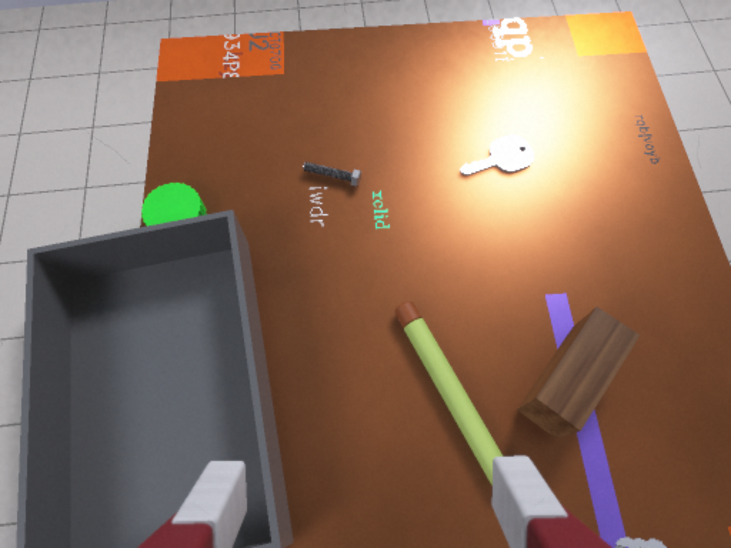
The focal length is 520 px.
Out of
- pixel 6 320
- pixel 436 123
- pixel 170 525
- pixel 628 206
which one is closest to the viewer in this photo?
pixel 170 525

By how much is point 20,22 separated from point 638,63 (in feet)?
1.423

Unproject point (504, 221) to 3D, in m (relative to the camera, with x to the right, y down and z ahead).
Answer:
(0.082, -0.031, 0.306)

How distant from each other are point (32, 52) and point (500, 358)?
0.371 meters

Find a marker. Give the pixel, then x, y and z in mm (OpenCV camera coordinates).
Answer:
[449, 387], at (41, 56, 257)

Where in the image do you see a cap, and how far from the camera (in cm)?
(172, 204), 29.7 cm

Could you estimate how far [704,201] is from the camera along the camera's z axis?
0.311 m

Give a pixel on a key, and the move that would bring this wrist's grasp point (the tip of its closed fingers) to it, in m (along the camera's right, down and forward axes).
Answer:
[504, 156], offset (0.085, -0.125, 0.190)

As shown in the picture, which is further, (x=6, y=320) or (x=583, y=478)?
(x=6, y=320)

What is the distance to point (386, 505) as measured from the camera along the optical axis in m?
0.246

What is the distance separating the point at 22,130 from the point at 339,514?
0.305 m

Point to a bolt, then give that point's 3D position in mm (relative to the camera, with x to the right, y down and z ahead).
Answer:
[334,173], at (-18, -60, 312)

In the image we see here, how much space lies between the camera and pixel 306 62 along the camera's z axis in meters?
0.357

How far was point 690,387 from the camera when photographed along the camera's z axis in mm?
268

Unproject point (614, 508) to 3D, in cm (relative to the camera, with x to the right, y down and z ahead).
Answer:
(11.7, 11.0, 24.5)

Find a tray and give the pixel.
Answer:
(143, 386)

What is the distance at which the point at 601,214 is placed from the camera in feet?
1.011

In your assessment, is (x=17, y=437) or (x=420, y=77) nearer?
(x=17, y=437)

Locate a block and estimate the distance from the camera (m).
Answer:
[578, 374], 0.238 m

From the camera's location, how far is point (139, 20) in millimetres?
373

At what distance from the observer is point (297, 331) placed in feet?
0.919

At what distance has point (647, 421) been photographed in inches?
10.27

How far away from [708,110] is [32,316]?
0.410 m
